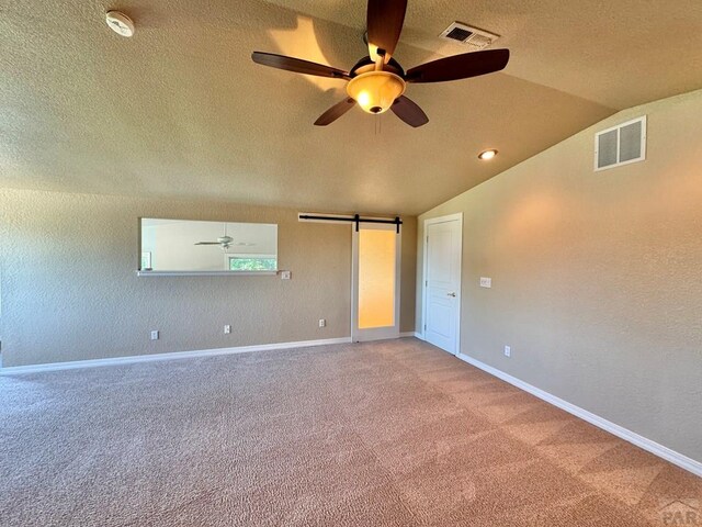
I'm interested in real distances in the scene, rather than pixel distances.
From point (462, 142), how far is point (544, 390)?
2.78 meters

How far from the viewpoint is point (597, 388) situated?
2652 millimetres

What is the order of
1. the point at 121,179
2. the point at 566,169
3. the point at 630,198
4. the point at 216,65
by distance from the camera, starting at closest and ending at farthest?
the point at 216,65, the point at 630,198, the point at 566,169, the point at 121,179

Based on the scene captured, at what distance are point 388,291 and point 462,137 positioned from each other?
3.13 metres

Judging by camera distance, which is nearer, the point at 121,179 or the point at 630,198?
the point at 630,198

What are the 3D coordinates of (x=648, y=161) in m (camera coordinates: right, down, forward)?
(2.39, -0.81, 2.32)

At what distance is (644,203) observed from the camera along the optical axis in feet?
7.70

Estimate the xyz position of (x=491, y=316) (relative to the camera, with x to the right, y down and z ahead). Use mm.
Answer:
(1861, 702, 3822)

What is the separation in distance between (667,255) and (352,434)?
9.39 ft

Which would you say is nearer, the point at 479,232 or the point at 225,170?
the point at 225,170

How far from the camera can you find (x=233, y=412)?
2812 mm

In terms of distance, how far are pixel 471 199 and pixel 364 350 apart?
2824 millimetres

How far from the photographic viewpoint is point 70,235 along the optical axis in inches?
148

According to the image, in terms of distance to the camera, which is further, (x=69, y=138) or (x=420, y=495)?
(x=69, y=138)

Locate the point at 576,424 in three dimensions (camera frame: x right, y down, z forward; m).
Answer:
(2.07, 1.47, 2.65)

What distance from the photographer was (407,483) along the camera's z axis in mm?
1930

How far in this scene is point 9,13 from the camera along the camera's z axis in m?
1.60

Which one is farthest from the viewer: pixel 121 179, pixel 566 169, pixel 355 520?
pixel 121 179

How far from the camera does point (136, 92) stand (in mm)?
2170

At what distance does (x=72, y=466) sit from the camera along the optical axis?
2068 mm

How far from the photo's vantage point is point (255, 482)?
1934 millimetres

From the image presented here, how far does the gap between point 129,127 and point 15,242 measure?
2.63 m

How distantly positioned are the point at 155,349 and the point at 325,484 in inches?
136
